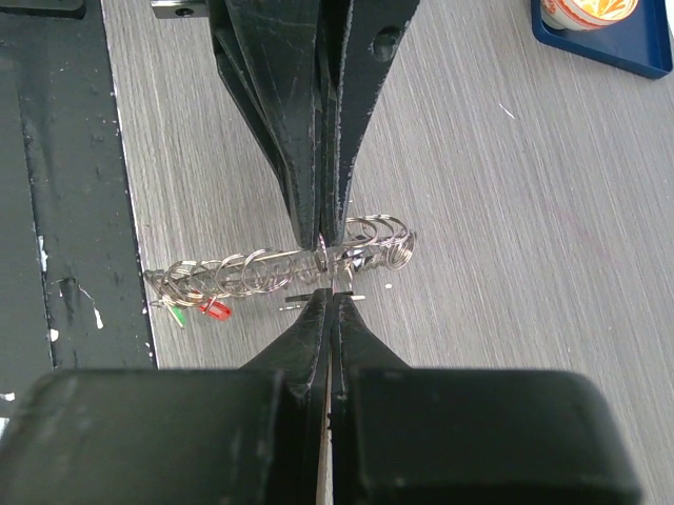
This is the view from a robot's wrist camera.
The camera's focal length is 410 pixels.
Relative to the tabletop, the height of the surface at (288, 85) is 226 millimetres.
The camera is 321 millimetres above the tabletop.
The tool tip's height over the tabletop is 179 millimetres.
